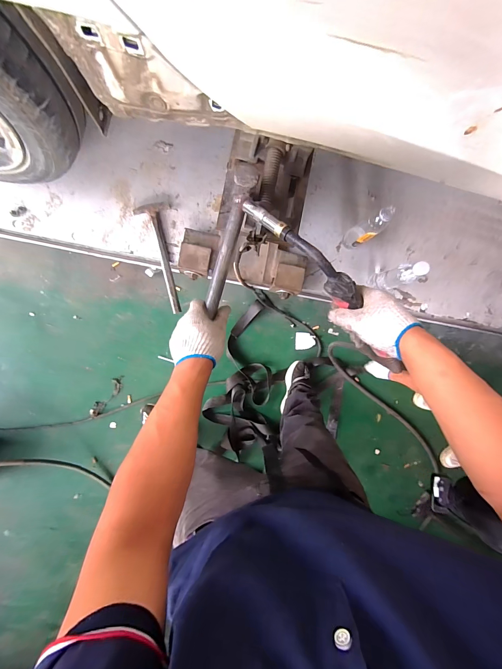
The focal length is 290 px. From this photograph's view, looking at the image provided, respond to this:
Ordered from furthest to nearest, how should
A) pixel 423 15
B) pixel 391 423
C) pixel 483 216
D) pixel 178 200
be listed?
1. pixel 391 423
2. pixel 483 216
3. pixel 178 200
4. pixel 423 15

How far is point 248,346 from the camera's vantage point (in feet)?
4.459

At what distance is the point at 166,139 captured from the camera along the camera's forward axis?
0.805 metres

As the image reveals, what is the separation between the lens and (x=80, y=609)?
0.898 feet

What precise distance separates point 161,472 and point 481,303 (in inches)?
41.19

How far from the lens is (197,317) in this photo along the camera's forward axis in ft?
1.613

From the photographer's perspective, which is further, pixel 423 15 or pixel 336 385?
pixel 336 385

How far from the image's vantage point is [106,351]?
129.3 centimetres

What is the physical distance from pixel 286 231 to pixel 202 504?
564mm

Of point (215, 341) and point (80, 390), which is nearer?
point (215, 341)

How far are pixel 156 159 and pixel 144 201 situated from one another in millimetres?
119

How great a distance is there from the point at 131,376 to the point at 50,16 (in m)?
1.182

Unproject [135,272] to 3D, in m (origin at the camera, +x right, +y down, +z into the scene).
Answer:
(-0.523, -0.279, 1.322)

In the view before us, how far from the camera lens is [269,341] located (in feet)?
4.527

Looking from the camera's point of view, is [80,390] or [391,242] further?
[80,390]

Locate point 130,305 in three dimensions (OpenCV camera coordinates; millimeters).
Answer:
(-532, -130, 1295)

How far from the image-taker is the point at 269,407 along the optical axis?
134.3 centimetres

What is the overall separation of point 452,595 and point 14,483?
59.30 inches

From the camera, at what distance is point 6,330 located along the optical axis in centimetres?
123.0

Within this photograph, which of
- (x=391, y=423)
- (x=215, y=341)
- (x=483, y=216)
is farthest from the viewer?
(x=391, y=423)

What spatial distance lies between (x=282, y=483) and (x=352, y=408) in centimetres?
97.2

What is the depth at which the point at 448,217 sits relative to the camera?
0.893m

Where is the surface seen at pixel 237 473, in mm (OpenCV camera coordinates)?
(-31, 321, 678)
